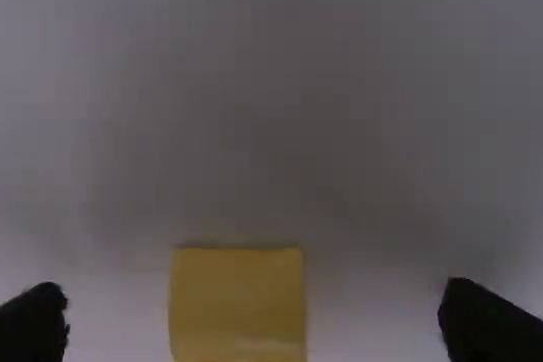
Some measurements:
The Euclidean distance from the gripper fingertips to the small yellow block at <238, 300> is 0.004 meters.
